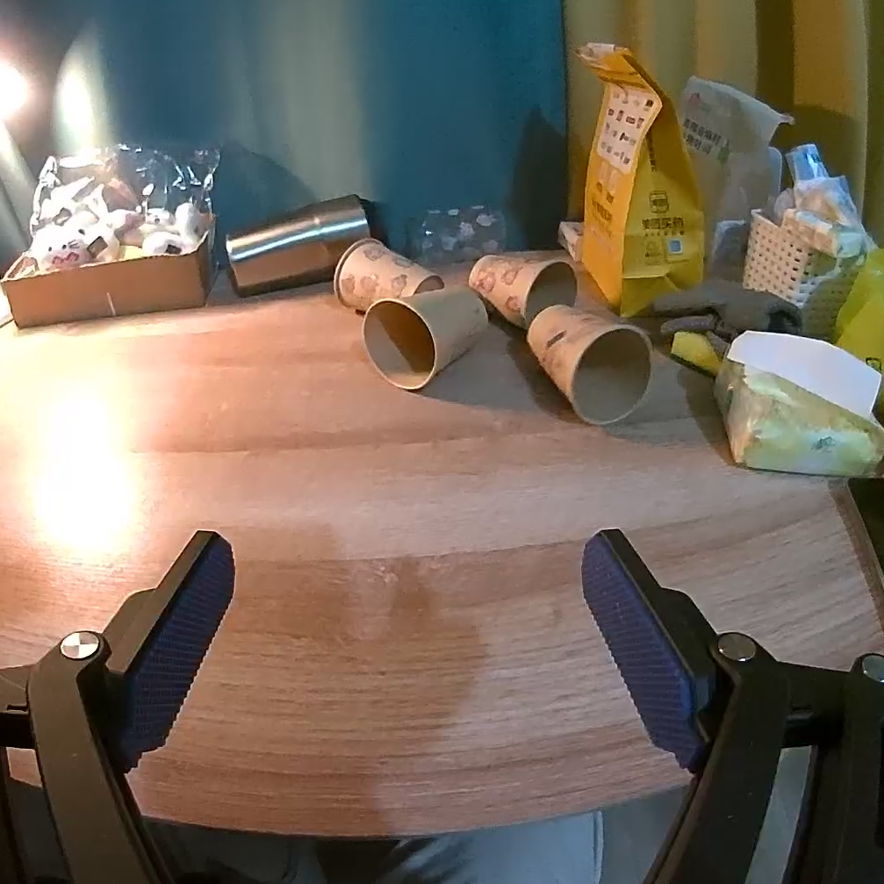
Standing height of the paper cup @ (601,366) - 7 cm.
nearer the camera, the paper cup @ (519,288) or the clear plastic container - The paper cup.
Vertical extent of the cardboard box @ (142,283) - 5 cm.
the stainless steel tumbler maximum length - 15 cm.
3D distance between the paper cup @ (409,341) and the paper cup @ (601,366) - 16 cm.
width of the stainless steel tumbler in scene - 8 cm.
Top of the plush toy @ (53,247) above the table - 11 cm.
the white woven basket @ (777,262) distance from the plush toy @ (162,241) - 63 cm.
